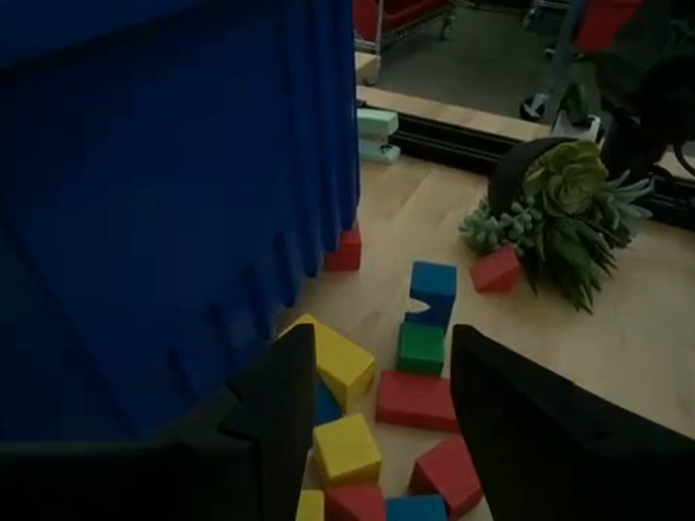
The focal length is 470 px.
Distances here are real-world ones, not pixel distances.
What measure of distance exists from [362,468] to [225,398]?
0.20 meters

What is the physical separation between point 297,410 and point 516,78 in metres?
3.08

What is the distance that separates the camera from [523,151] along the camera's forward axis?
15.39 inches

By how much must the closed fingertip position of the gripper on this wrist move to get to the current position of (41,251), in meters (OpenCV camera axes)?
(-0.097, -0.023, 0.023)

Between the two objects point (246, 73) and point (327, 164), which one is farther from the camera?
point (327, 164)

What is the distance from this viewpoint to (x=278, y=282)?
11.23 inches

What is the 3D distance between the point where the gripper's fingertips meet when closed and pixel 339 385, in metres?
0.18

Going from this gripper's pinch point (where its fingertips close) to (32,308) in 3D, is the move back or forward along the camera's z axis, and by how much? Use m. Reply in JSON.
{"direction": "forward", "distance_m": 0.023}

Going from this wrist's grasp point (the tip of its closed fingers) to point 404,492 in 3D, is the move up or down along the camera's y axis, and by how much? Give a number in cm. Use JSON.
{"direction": "down", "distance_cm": 11.1}

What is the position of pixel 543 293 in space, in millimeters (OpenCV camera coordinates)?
(164, 27, 393)

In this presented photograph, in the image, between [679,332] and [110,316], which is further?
[679,332]

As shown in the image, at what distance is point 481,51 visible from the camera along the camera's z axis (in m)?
3.15

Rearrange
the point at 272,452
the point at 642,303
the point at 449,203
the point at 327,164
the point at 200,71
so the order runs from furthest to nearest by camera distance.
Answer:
the point at 449,203
the point at 642,303
the point at 327,164
the point at 200,71
the point at 272,452

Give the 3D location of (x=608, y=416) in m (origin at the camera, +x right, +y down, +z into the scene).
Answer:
(0.037, 0.022, 0.065)

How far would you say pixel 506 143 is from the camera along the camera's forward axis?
560 mm

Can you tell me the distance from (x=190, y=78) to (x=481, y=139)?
0.46m

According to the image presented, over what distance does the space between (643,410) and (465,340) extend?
285 millimetres

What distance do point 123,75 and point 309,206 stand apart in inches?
6.14

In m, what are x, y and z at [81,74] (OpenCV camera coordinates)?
(-0.076, -0.053, 0.132)

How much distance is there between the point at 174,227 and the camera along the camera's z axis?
184mm

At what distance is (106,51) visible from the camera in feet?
0.45

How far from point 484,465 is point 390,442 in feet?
0.69

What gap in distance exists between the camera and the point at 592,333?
0.36 meters

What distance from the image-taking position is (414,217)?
0.47 metres

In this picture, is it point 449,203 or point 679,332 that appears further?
point 449,203

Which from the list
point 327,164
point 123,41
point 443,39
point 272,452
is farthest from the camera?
point 443,39

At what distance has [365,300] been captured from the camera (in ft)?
1.24
